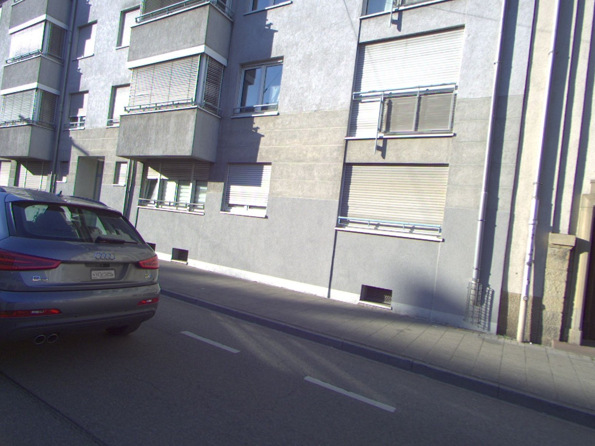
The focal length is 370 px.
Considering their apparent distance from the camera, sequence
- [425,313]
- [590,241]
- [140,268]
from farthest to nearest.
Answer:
[425,313] > [590,241] > [140,268]

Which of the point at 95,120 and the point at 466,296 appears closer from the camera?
the point at 466,296

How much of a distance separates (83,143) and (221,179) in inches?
301

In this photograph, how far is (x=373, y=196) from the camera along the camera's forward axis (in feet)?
26.5

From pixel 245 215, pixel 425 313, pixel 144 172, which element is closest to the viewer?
pixel 425 313

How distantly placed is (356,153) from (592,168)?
4.31 m

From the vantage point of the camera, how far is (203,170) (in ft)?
36.1

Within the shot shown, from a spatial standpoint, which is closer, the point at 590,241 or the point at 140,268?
the point at 140,268

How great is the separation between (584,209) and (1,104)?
962 inches

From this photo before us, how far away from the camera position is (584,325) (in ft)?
19.6

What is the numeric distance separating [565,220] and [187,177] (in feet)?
31.3

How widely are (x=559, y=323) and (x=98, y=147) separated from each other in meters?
14.9

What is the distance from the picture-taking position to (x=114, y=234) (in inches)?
150

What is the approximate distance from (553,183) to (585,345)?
106 inches

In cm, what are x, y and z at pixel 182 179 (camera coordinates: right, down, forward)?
(-355, -130, 1145)

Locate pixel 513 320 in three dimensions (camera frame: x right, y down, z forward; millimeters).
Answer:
(3850, 1668, 6433)

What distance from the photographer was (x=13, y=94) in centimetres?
1625

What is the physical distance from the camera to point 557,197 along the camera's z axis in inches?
248

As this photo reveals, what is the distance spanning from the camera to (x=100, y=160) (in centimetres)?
1430

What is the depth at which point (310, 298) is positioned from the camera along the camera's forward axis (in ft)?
27.0

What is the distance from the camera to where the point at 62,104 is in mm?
15588

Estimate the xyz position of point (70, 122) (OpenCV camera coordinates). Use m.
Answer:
(-9.49, -4.03, 15.60)

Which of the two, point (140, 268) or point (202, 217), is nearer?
point (140, 268)
